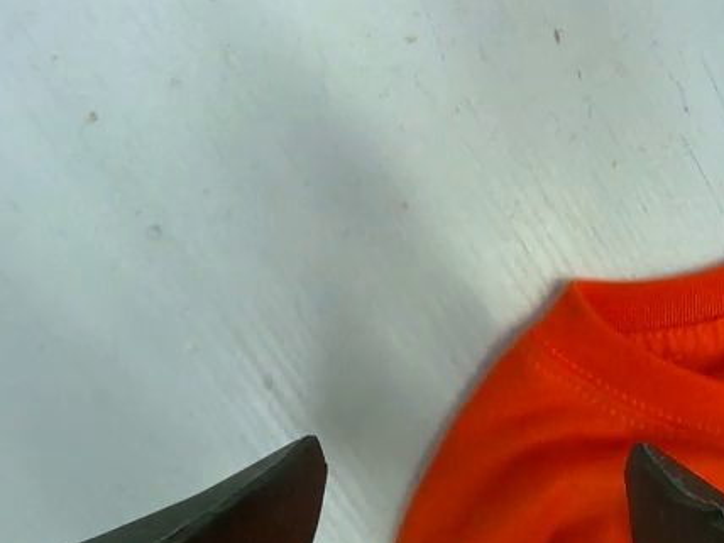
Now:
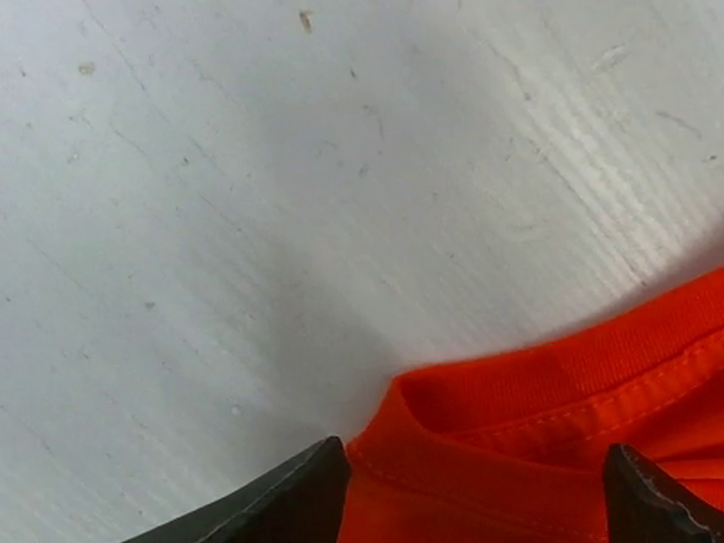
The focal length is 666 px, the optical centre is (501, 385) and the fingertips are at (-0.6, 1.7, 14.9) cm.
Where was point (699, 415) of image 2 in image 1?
out of view
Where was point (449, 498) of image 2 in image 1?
[597, 376]
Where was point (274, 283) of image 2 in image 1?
[496, 205]
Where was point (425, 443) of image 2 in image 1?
[593, 327]
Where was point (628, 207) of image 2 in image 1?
out of view
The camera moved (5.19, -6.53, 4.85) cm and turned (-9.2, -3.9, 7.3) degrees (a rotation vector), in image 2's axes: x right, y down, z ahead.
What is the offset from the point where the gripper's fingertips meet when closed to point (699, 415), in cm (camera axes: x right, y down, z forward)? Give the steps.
In image 1: out of view, so can't triangulate
Estimated depth ≈ 15.4 cm
Right of the camera = (x - centre x) × depth / focal length = (699 - 501) × 15.4 / 666 = 4.6 cm
Down from the camera = (y - centre y) × depth / focal length = (415 - 385) × 15.4 / 666 = 0.7 cm
Offset = (right, down, depth) - fingertips = (4.6, 0.7, 15.4) - (-0.6, 1.7, 14.9) = (5.2, -1.0, 0.5) cm
Between the fingers? no
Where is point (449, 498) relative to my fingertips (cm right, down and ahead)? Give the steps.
In image 1: (597, 376)
Lens distortion: small
With the camera's turn undone = (597, 376) rotated by (9.2, 3.9, -7.3) degrees = (637, 252)
Parallax in y = 252 - 498 = -246 px
Pixels from centre = 252 - 385 = -133 px
Depth = (focal length × move down - pixels from centre × move ahead) / parallax = (666 × (-6.53) - (-133) × 4.85) / (-246) = (-4348.98 - (-645.05)) / (-246) = -3703.93 / (-246) = 15.1 cm
Right of the camera = (x - centre x) × depth / focal length = (449 - 501) × 15.1 / 666 = -1.2 cm
Down from the camera = (y - centre y) × depth / focal length = (498 - 385) × 15.1 / 666 = 2.6 cm
Offset = (right, down, depth) - fingertips = (-1.2, 2.6, 15.1) - (-0.6, 1.7, 14.9) = (-0.6, 0.9, 0.2) cm
Between the fingers? yes
